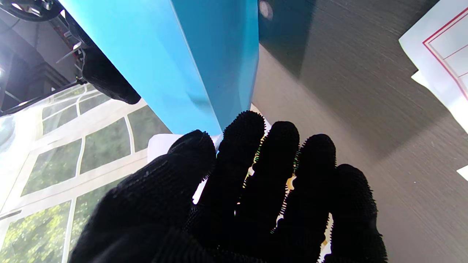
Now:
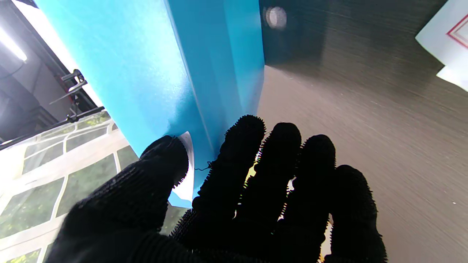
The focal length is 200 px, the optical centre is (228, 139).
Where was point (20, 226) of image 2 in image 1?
[50, 181]
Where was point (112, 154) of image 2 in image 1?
[123, 117]
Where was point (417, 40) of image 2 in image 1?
[399, 42]
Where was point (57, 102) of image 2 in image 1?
[63, 60]
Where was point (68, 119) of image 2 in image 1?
[78, 81]
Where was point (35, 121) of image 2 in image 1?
[42, 78]
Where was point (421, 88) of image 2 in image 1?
[398, 85]
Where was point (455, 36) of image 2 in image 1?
[428, 46]
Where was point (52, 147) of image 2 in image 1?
[66, 109]
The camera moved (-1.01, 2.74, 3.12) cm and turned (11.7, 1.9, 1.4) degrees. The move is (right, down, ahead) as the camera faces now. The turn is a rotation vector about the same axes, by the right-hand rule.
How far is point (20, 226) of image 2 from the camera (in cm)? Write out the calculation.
Same point in image 1: (50, 181)
Lens distortion: too large to triangulate
Depth ≈ 47.3 cm
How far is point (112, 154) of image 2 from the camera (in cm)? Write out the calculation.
Same point in image 1: (123, 117)
Lens distortion: small
Without the rotation = (123, 117) rotated by (-11.7, -1.9, -1.4) degrees = (114, 161)
Disparity in y = 161 - 154 = 7 px, too small to triangulate
Depth ≈ 64.0 cm
